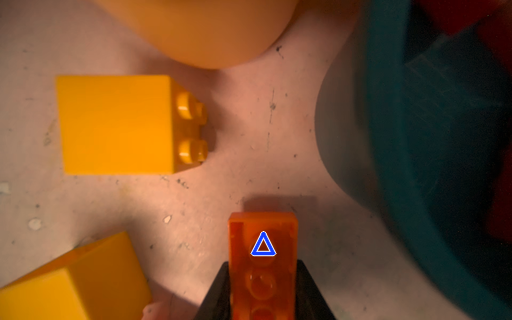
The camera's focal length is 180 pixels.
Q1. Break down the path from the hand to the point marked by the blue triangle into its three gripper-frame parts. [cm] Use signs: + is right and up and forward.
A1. [0.3, 2.3, -0.5]

